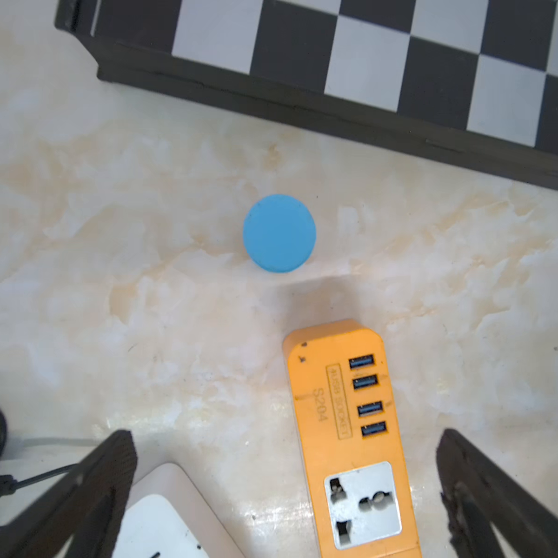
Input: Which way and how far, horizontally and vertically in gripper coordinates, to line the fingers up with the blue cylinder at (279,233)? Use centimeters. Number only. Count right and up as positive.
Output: (-0.3, 4.5)
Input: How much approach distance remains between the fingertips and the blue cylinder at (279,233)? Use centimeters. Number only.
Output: 5.5
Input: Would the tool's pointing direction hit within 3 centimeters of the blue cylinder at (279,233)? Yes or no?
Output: No
